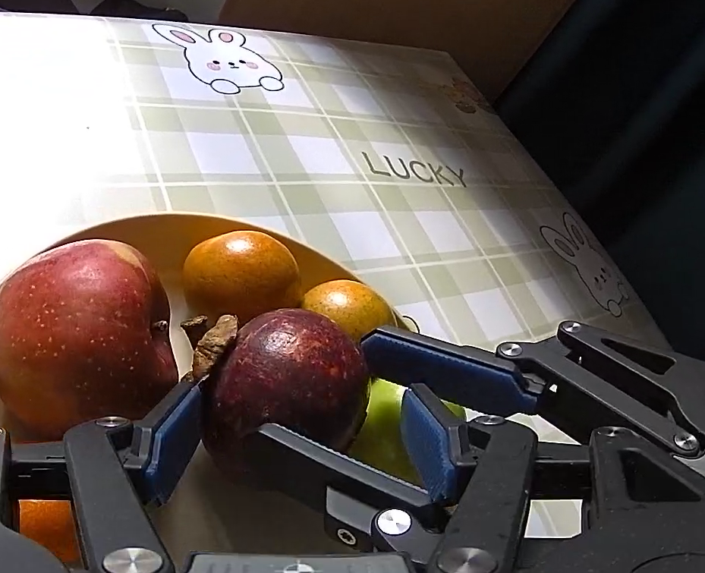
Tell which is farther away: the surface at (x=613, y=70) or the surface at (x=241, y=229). the surface at (x=613, y=70)
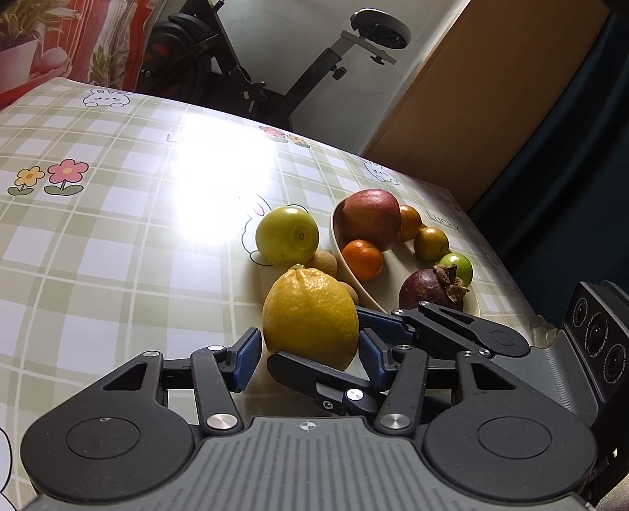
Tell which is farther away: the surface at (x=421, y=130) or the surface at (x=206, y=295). the surface at (x=421, y=130)
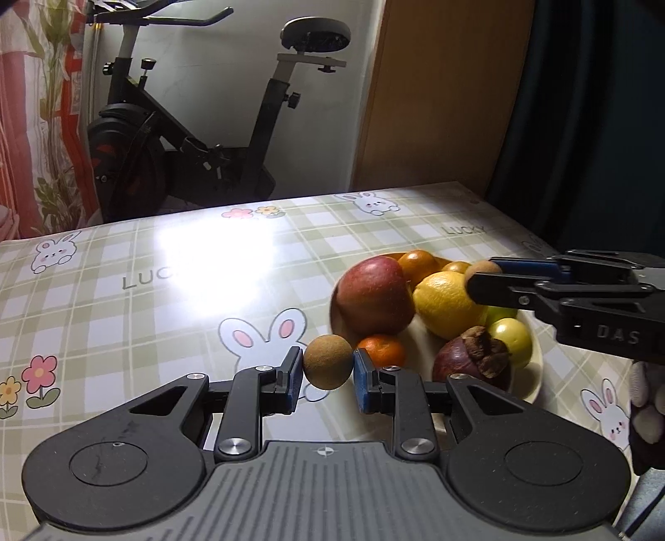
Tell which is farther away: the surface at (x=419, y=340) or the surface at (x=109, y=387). the surface at (x=419, y=340)
